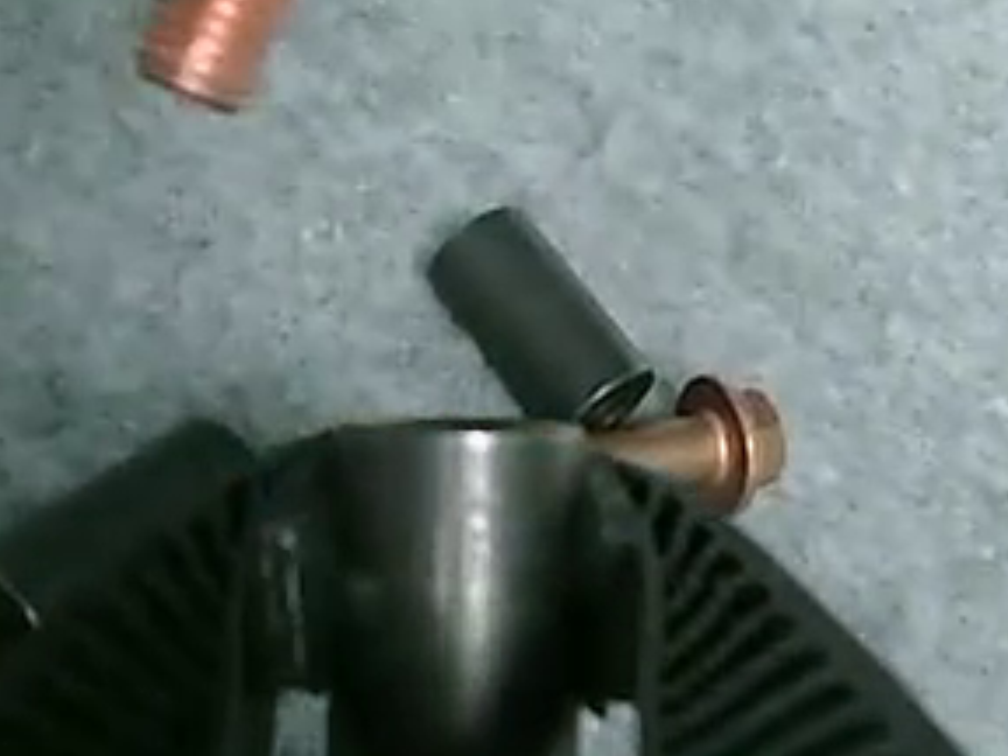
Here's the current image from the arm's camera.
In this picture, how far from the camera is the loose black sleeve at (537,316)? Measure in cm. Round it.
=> 23 cm
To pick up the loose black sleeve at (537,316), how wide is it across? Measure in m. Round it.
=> 0.02 m
